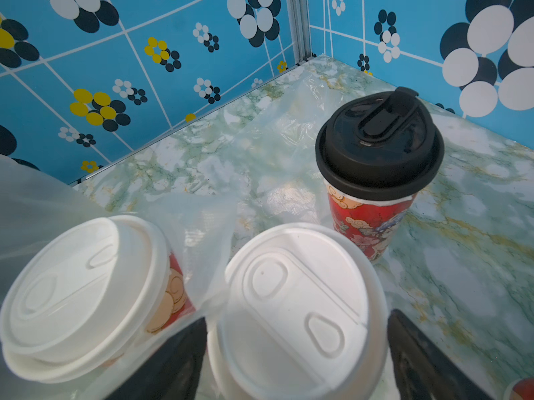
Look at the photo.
What is the distance that the fingertips are from the red milk tea cup at (379, 142)? 11.7 centimeters.
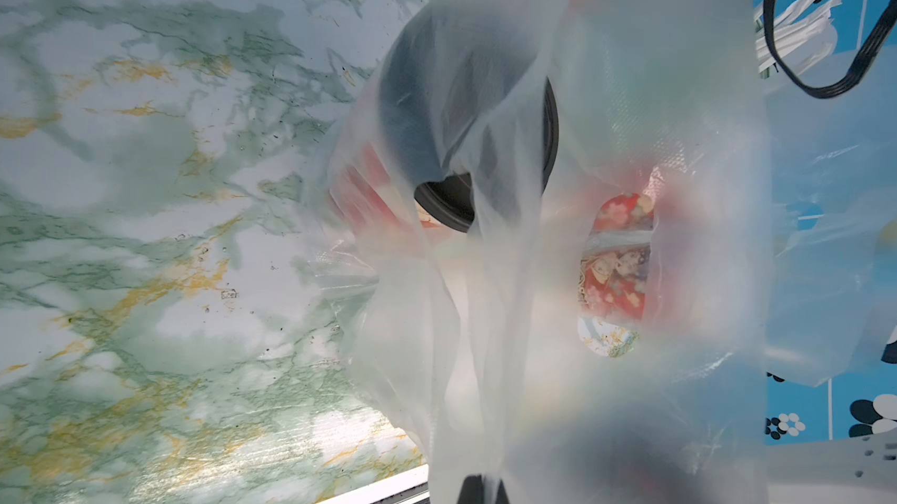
What is the distance that the fingertips are from the whitish plastic carrier bag at (849, 147)? 32.3 centimeters.
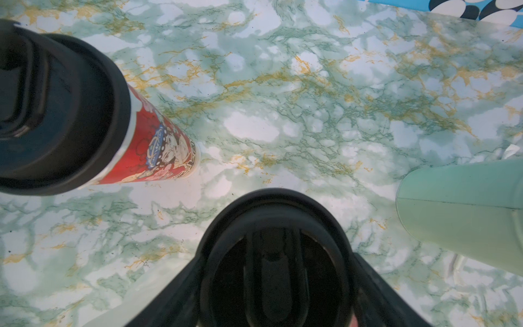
What is the distance that the fingertips are from the black lid at (66, 101)? 13.3 centimeters.
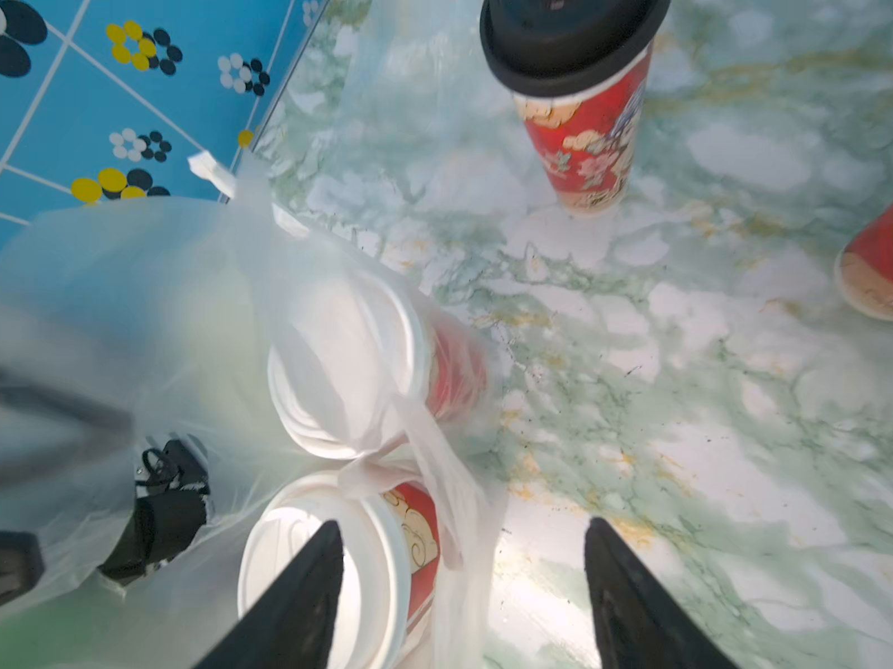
What is the distance that the fingertips are from the black lid? 18.9 centimeters.
